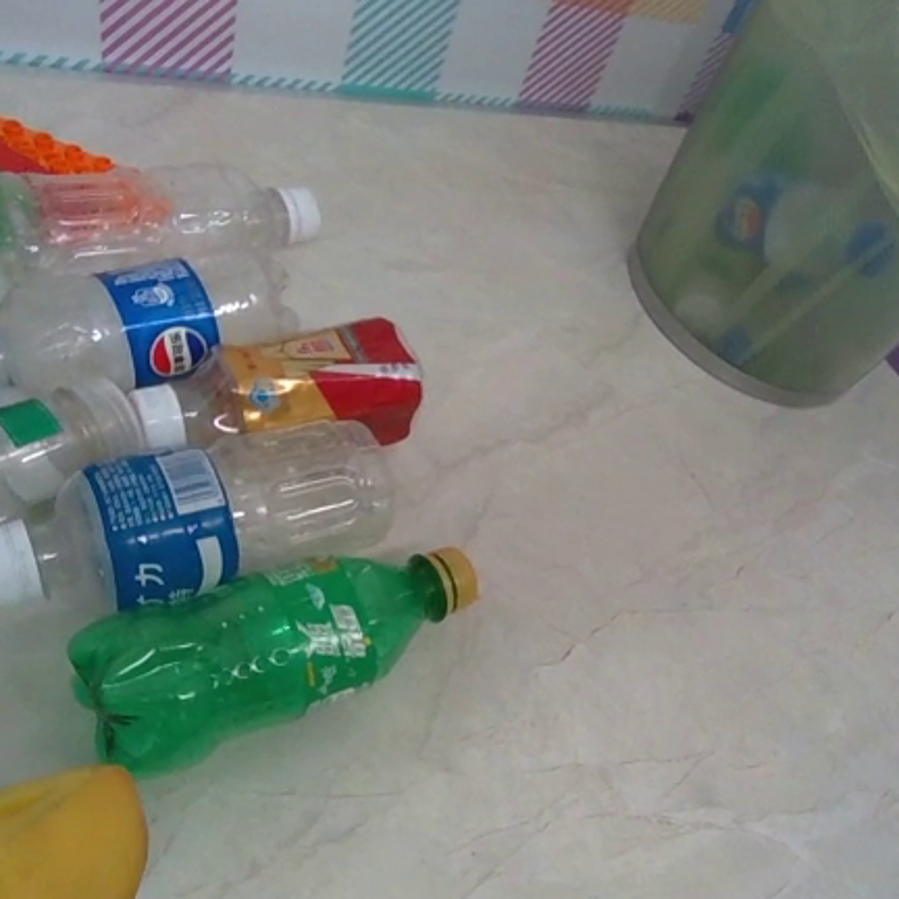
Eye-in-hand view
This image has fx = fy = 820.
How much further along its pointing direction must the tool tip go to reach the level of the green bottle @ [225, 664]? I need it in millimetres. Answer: 167 mm.
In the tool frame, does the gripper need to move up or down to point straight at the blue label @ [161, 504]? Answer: Down.
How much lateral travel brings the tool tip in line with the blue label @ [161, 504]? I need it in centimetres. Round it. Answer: Left 14 cm.
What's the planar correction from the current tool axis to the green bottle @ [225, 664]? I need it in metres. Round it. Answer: Left 0.11 m, down 0.11 m.
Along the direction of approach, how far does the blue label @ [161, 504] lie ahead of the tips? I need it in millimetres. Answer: 207 mm.
